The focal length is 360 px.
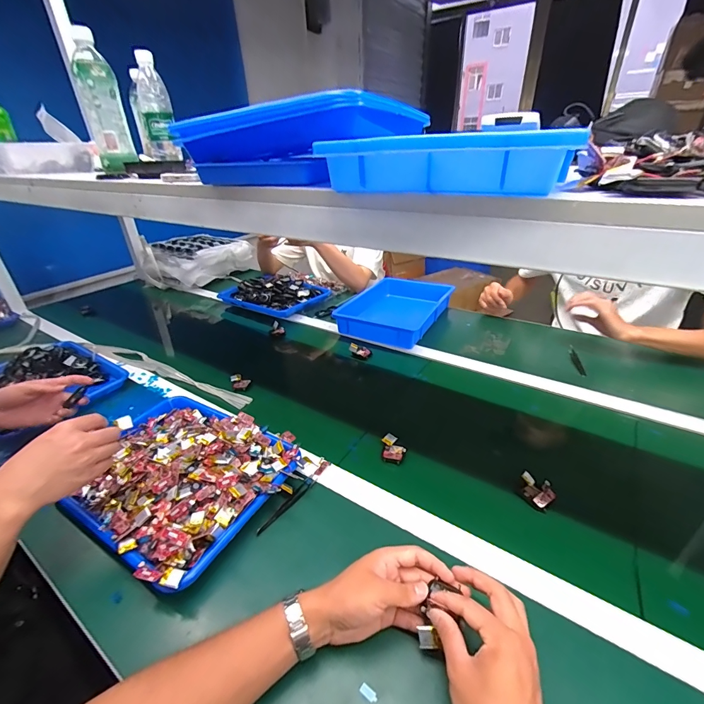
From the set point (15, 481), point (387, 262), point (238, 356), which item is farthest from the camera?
point (387, 262)

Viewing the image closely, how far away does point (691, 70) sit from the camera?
1.100 metres

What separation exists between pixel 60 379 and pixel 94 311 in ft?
2.311

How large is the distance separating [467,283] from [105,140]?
2278 millimetres

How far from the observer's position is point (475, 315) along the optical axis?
1.099m

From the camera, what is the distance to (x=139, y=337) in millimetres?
1446

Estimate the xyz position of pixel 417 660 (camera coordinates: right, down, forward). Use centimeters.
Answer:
(6.7, 31.6, 36.7)

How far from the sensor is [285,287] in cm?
113.7

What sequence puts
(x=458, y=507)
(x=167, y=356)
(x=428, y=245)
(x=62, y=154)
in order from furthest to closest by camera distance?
(x=167, y=356) > (x=62, y=154) > (x=458, y=507) > (x=428, y=245)

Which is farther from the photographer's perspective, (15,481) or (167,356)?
(167,356)

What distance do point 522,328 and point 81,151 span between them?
4.227 feet

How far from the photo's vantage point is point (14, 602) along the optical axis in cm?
54.2

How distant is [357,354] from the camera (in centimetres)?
87.7

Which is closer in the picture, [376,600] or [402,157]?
[402,157]

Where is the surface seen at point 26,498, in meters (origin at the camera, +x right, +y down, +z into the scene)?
(-0.354, 0.159, 0.390)

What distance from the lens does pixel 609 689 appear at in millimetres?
347

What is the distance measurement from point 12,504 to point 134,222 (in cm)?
112.4

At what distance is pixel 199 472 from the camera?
0.507 metres

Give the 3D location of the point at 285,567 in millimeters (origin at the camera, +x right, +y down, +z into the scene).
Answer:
(-90, 292, 486)

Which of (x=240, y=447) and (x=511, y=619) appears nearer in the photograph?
(x=511, y=619)

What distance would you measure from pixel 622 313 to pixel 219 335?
154.2 centimetres

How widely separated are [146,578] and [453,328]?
94.6 centimetres

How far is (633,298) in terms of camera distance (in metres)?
0.911
